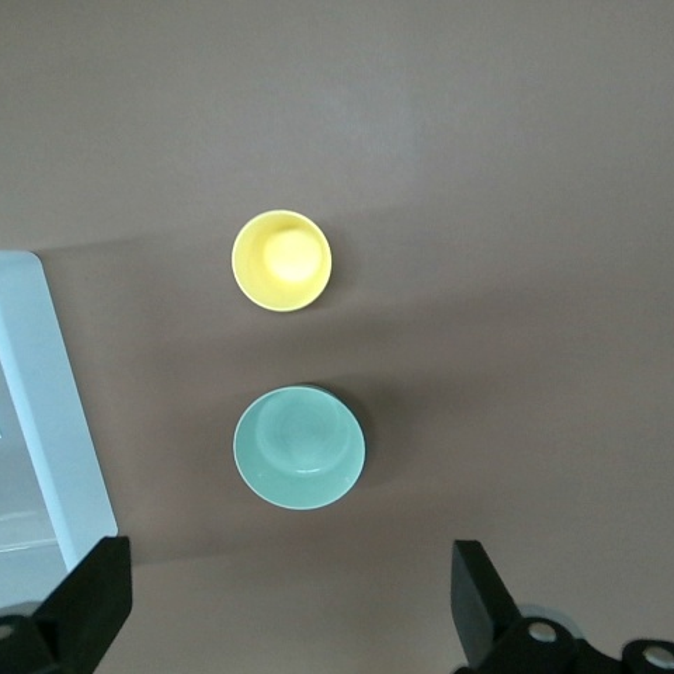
Sighting down the gripper, is the pale green bowl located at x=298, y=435 within 0.03 meters of that line?
A: No
B: Yes
Answer:
A: No
